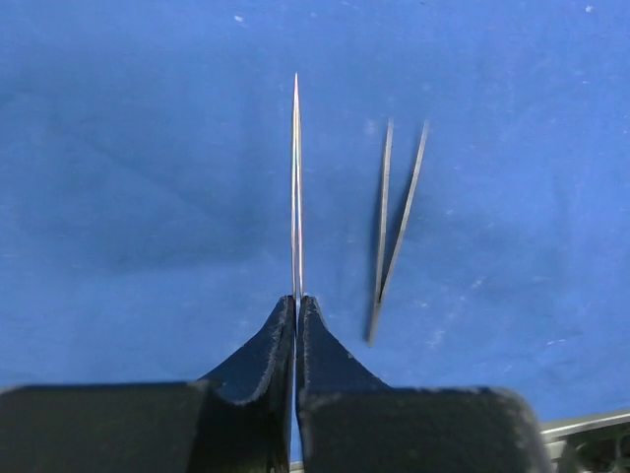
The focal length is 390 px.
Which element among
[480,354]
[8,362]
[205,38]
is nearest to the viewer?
[205,38]

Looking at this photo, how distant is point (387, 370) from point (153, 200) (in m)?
0.168

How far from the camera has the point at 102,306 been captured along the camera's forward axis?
7.14 inches

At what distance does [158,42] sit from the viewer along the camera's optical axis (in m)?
0.138

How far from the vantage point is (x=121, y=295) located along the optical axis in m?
0.181

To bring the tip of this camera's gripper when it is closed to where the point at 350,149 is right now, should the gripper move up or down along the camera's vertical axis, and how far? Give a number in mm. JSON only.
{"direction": "up", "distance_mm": 64}

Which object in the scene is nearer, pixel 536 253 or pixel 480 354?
pixel 536 253

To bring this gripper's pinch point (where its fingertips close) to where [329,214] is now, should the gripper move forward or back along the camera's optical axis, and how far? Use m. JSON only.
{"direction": "forward", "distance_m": 0.034}

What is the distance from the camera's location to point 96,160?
15.1cm

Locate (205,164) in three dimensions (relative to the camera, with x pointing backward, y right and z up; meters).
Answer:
(-0.160, -0.049, 0.032)

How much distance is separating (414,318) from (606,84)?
15.3 cm

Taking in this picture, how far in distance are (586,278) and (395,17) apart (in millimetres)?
194

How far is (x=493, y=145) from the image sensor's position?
182 mm

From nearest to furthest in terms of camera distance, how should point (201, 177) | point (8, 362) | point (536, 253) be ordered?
1. point (201, 177)
2. point (8, 362)
3. point (536, 253)

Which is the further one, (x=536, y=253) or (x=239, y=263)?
(x=536, y=253)

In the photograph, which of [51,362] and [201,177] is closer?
[201,177]

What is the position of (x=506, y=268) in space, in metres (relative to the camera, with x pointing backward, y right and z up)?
(-0.218, 0.106, -0.016)

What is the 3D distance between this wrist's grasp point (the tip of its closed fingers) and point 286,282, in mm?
49

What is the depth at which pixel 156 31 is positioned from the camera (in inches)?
5.39

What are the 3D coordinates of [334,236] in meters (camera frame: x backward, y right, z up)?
(-0.188, 0.006, 0.001)

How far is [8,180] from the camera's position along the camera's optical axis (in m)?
0.149

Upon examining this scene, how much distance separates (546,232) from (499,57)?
100mm

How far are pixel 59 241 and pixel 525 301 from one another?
0.250 m

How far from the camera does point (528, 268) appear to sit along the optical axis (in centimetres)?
22.1

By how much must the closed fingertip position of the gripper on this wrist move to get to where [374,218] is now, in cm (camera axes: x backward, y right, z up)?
(-3.8, 3.4, 3.5)

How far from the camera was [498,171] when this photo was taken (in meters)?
0.189

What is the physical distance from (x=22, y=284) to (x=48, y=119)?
7.7 cm
